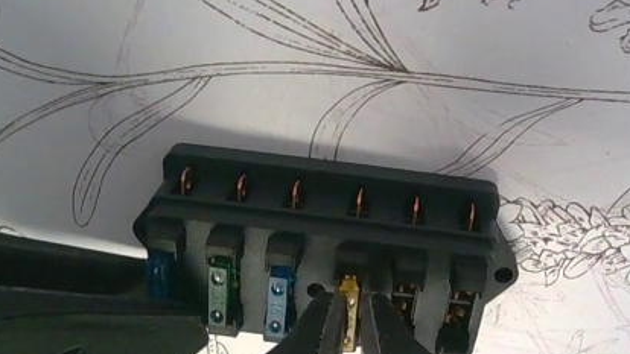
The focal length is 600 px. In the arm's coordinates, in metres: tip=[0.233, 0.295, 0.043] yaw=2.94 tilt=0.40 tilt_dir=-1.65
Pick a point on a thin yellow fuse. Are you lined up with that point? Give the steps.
Thin yellow fuse: pixel (350, 284)
Going straight down, the gripper lands at: (339, 299)
Gap right in the picture ≈ 0.003 m
Gap up in the picture ≈ 0.003 m
Picture right, in the arm's axes = (cos(yaw), sin(yaw)) = (cos(2.94), sin(2.94)) = (-0.980, 0.200)
Picture up, in the arm's axes = (-sin(yaw), cos(yaw)) = (-0.200, -0.980)
Move = gap right · picture right + gap up · picture up = 0.003 · (-0.980, 0.200) + 0.003 · (-0.200, -0.980) = (-0.004, -0.002) m
New position = tip + move = (0.233, 0.295) + (-0.004, -0.002) = (0.229, 0.293) m
Distance to move = √((-0.004)² + (-0.002)²) = 0.004 m
Lined up (within 0.02 m)? 0.004 < 0.02, so yes
